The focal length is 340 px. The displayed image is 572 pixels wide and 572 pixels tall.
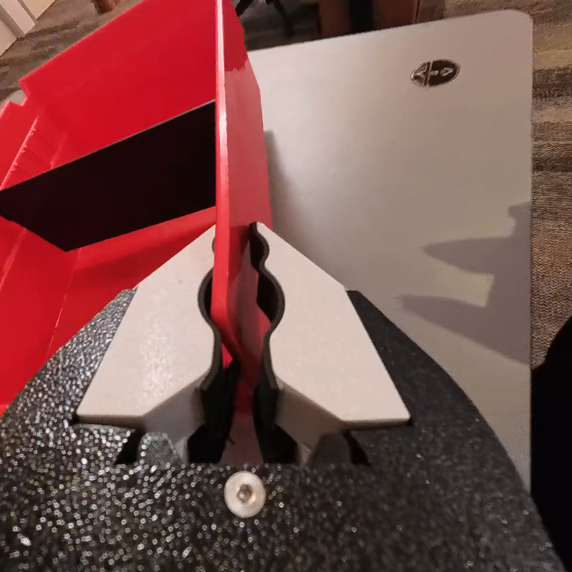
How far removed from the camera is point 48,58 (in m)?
2.53

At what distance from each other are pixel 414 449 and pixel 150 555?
0.148 feet

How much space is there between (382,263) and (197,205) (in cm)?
13.2

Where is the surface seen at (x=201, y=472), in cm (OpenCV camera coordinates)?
(-1.4, 2.8, 5.3)

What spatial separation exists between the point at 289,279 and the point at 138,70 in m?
0.28

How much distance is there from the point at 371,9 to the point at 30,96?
153.5cm

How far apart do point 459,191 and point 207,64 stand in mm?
220

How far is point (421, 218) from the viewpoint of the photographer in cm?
22.9

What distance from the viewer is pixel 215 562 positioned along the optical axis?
45mm

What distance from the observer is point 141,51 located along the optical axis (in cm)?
25.4

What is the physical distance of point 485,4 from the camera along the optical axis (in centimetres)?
139.8

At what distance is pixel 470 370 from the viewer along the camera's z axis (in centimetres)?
18.7

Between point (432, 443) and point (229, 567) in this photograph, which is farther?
point (432, 443)

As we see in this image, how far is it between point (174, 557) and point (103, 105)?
35.2cm

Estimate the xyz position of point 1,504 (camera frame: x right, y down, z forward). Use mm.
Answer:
(-44, 33, 49)

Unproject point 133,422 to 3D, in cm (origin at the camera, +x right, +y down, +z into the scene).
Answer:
(-2.9, 2.5, 6.2)

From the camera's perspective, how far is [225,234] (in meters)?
0.11

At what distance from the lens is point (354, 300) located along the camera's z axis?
0.314ft

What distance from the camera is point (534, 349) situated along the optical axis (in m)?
0.85
